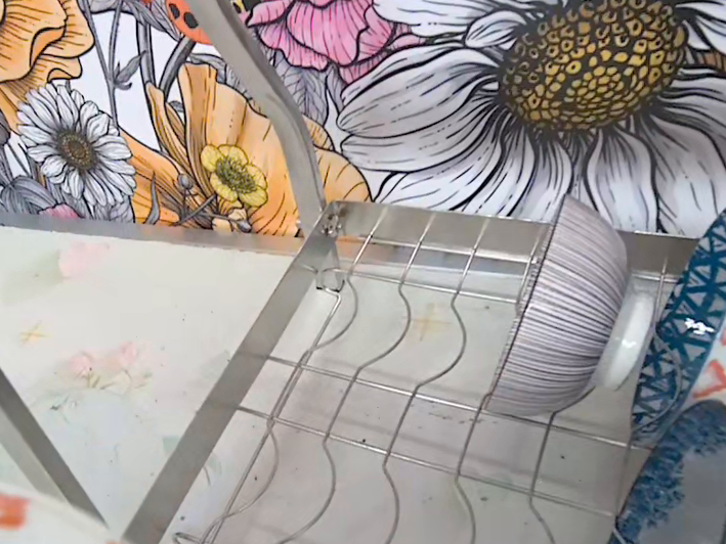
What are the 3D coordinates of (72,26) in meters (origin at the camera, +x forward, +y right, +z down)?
(0.564, -0.236, -0.180)

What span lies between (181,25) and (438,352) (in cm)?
30.4

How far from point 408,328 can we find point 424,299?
0.088ft

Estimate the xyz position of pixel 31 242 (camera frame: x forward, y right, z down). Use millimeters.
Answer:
(656, -327, -24)

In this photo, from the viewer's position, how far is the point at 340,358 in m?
0.430

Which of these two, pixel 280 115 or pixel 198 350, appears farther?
pixel 198 350

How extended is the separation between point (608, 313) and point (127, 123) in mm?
447

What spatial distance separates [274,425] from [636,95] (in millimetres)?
290

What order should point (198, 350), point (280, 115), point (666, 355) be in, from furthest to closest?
1. point (198, 350)
2. point (280, 115)
3. point (666, 355)

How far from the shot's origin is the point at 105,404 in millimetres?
482

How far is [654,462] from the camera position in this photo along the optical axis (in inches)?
12.38

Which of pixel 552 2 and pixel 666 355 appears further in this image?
pixel 552 2

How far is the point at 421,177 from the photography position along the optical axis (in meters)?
0.545

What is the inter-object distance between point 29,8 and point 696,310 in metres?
0.531

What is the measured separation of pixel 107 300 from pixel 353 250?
0.226 meters

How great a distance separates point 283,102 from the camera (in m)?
0.424

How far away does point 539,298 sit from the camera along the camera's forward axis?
0.325 m

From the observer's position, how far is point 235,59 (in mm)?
388

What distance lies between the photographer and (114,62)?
1.880 ft

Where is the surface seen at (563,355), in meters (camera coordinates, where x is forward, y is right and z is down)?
(0.329, 0.092, 0.039)

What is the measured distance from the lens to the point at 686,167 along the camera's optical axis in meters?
0.475

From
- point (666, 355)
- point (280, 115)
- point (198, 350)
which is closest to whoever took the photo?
point (666, 355)
